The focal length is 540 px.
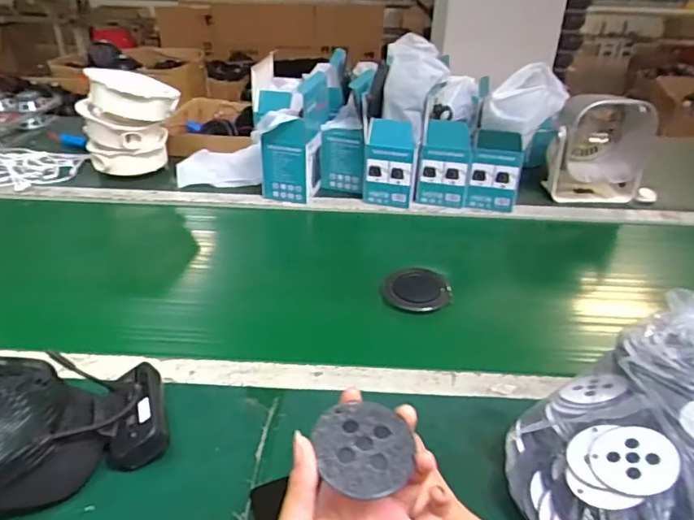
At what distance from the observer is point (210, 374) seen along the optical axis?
1.952 feet

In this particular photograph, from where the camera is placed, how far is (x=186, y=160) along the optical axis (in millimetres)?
1019

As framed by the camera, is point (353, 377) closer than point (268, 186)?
Yes

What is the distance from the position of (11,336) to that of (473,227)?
1.012 metres

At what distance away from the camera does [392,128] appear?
903 mm

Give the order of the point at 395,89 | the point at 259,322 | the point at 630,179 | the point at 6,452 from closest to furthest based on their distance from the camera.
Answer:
the point at 6,452, the point at 395,89, the point at 630,179, the point at 259,322

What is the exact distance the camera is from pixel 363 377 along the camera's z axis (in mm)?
600

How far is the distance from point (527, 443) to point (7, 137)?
3.886 feet

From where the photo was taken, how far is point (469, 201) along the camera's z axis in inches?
37.55

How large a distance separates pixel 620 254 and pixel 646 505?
1109 mm

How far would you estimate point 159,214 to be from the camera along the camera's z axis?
112.7 cm

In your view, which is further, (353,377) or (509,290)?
(509,290)

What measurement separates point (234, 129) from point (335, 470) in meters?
0.930

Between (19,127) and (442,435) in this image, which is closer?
(442,435)

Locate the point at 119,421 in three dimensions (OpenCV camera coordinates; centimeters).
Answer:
(-21.1, 14.9, 49.9)

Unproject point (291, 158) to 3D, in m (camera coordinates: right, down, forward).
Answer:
(-0.096, -0.178, 0.937)

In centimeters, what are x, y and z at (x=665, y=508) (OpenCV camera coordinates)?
(23.2, 18.1, 39.2)

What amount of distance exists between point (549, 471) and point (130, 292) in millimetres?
1000

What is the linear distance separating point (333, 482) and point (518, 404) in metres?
0.312

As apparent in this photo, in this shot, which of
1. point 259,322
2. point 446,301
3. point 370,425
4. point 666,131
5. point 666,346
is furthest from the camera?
point 666,131

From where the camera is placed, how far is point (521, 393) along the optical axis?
0.577 meters

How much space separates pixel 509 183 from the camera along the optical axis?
923mm

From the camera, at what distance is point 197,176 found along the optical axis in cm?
101.0
